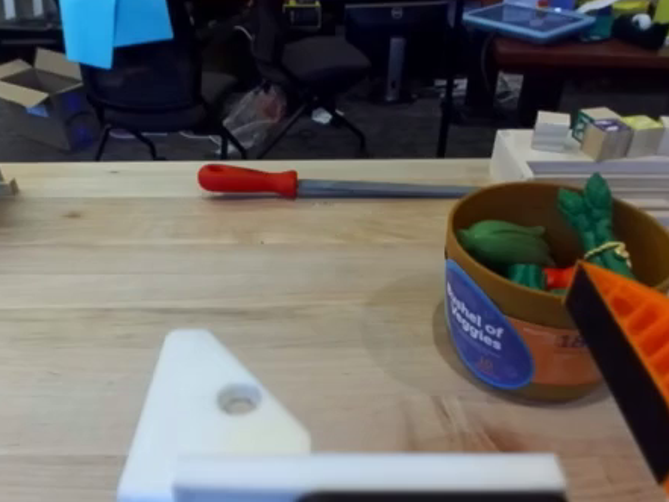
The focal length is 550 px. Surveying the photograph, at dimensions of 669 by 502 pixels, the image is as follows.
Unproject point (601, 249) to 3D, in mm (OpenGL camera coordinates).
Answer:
(170, 1, -362)

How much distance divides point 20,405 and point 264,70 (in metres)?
2.15

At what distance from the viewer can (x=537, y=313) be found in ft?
1.04

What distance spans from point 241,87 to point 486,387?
9.036 feet

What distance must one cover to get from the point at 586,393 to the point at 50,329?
392 mm

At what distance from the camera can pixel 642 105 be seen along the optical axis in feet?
9.24

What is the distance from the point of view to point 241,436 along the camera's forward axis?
9.9 cm

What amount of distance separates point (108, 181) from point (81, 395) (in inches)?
12.64

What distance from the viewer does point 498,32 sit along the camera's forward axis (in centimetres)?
149.1

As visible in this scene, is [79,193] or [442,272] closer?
[442,272]

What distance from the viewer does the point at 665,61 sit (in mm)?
1368

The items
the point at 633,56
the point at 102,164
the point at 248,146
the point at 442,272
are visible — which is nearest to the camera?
the point at 442,272

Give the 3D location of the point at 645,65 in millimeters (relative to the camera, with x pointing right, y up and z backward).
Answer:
(749, 446, -1381)

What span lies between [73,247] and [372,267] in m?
0.28

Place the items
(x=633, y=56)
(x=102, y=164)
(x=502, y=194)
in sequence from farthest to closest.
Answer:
(x=633, y=56)
(x=102, y=164)
(x=502, y=194)

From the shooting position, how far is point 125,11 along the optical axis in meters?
1.58

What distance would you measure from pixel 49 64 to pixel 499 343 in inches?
116.09

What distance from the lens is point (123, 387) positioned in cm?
37.5

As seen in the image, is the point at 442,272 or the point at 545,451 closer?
the point at 545,451

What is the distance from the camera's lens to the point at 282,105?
9.402ft

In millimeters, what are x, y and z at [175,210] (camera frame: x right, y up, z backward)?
(-166, 43, -569)

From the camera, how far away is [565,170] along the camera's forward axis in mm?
553
